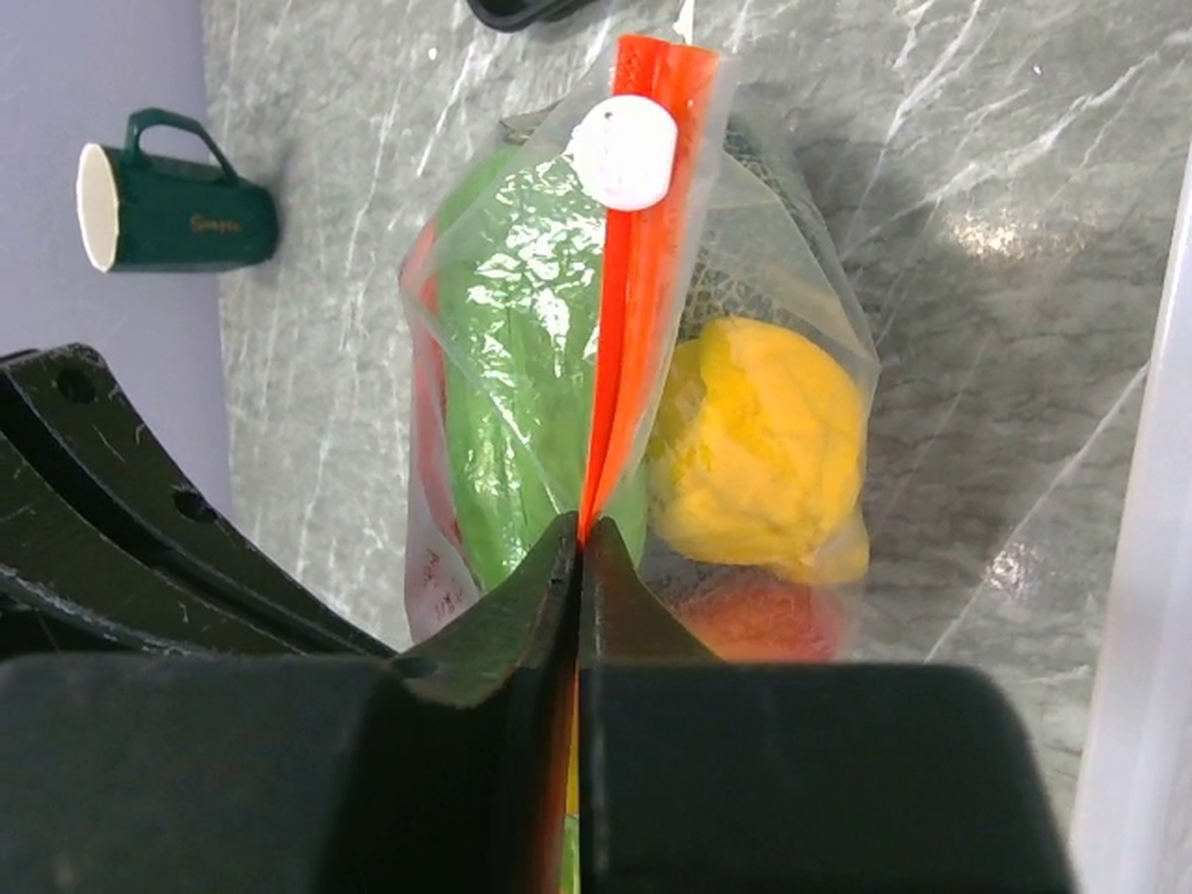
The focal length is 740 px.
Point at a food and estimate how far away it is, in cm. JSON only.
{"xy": [755, 455], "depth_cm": 17.0}
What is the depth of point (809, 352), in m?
0.177
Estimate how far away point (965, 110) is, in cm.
23.8
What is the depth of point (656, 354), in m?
0.141
